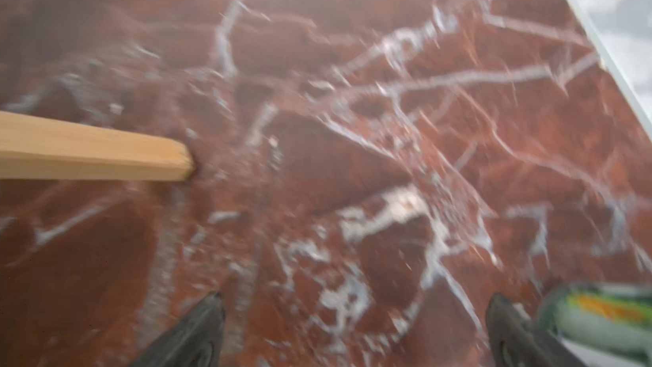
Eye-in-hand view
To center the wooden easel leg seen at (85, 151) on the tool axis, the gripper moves 4.4 inches left and 1.5 inches up.
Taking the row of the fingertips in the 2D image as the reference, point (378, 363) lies below it.
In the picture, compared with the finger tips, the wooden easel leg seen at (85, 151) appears higher.
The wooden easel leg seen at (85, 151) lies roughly 4.9 inches from the fingertips.
